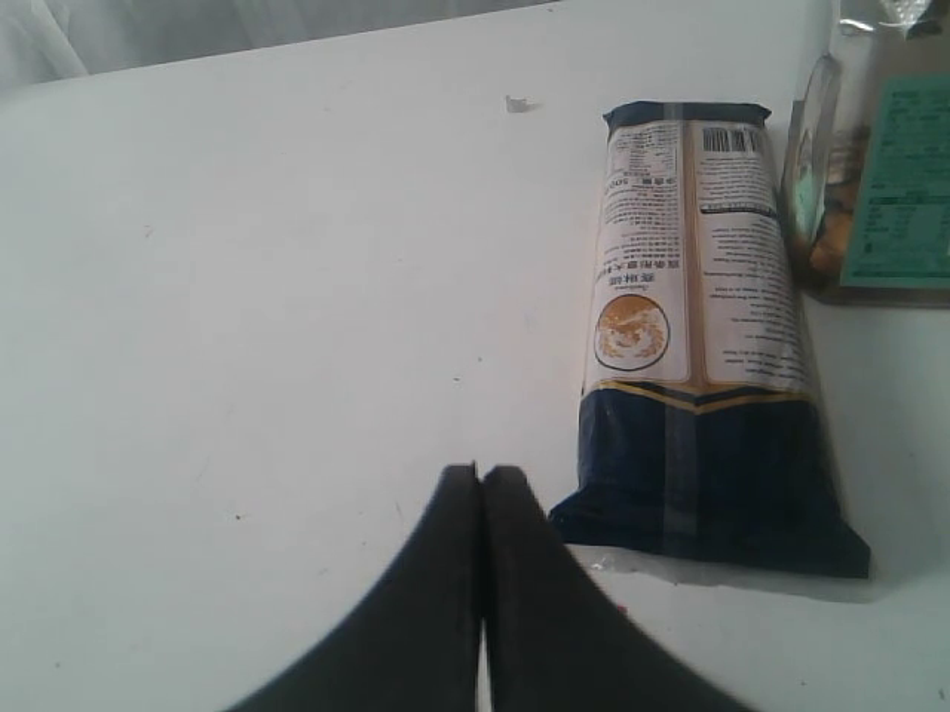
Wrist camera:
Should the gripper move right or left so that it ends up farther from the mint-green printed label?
left
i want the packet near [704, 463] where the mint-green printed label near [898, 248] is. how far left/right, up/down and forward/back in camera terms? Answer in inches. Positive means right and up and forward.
(+3.7, +3.0, +2.1)
